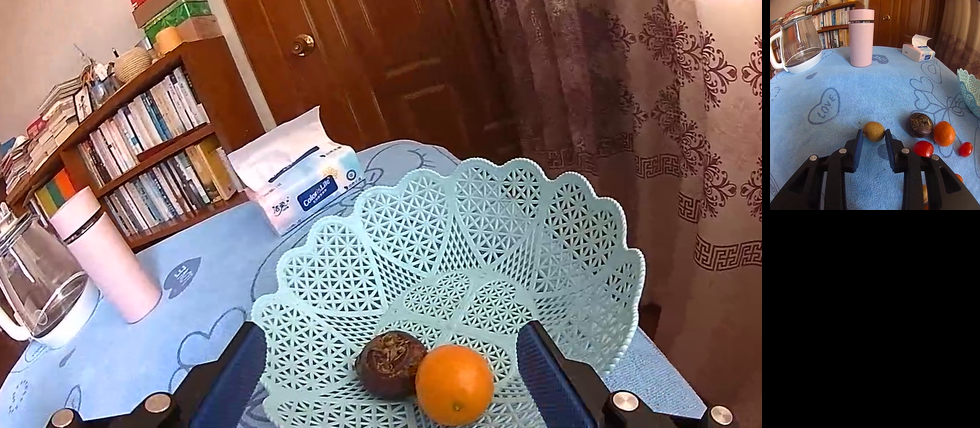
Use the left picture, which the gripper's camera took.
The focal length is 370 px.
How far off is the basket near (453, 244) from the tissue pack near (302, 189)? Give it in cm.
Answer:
20.1
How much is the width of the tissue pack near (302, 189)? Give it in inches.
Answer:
4.7
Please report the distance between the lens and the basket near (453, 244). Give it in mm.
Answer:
271
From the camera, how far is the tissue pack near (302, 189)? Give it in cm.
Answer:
40.2
